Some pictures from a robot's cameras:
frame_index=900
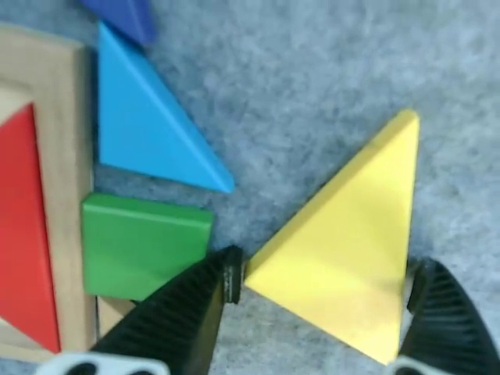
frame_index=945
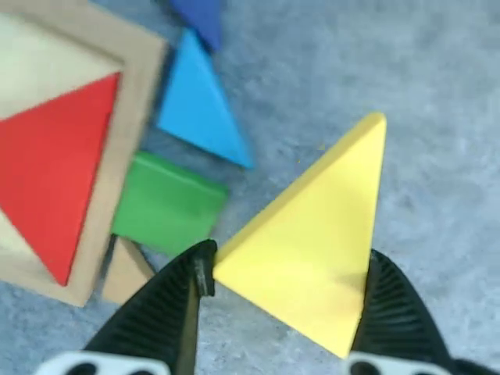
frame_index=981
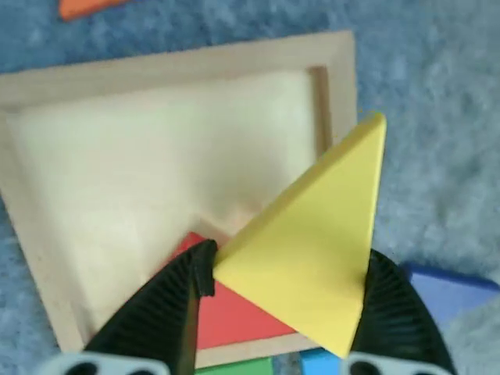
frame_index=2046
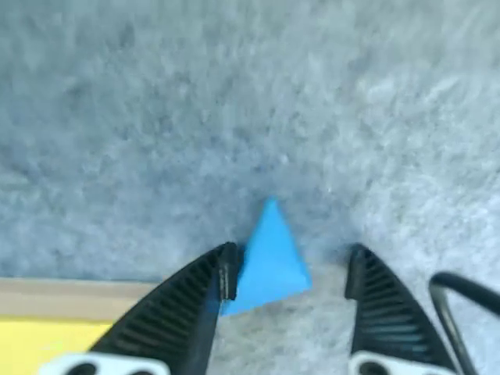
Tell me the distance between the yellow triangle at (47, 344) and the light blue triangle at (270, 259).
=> 3.5 inches
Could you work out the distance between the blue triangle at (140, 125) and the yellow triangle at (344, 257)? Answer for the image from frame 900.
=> 2.5 inches
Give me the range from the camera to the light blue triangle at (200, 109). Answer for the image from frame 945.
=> 4.5 inches
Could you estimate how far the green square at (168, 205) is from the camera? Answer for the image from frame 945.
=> 5.1 inches
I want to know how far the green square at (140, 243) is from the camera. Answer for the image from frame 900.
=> 4.0 inches
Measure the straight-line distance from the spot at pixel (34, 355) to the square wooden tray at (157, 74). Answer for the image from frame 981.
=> 4.9 inches
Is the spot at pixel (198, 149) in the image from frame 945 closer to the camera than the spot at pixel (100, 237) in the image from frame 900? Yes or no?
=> no
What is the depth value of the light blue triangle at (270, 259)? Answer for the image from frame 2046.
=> 4.5 inches
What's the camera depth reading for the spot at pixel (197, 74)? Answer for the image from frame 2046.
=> 3.9 inches
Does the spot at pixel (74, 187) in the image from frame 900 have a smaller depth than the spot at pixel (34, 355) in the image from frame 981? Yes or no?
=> yes
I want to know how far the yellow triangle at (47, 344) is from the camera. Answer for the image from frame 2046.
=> 5.0 inches
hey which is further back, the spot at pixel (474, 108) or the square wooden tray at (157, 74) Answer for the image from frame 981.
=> the spot at pixel (474, 108)
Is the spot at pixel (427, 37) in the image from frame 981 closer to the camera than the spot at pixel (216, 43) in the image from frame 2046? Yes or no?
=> no
